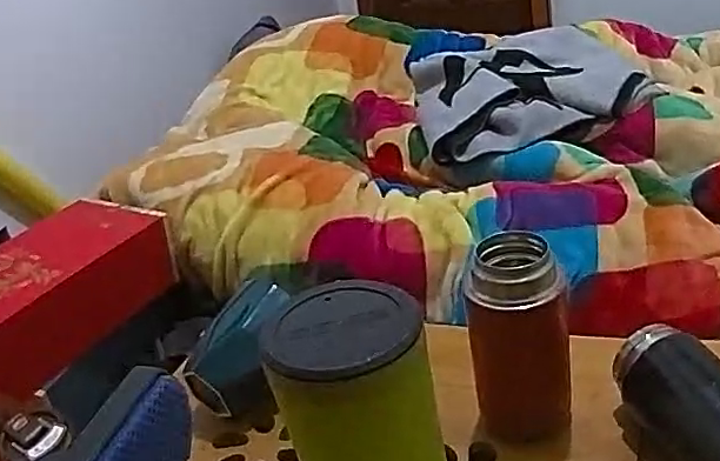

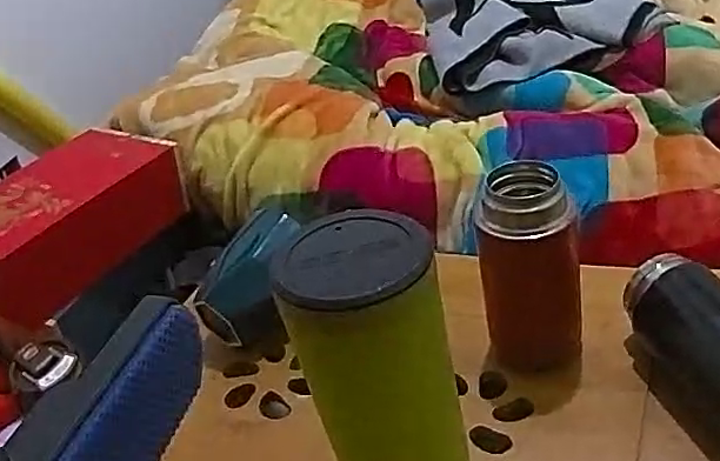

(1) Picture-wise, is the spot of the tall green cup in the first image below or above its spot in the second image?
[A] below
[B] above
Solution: A
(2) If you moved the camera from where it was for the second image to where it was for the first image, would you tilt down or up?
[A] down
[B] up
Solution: B
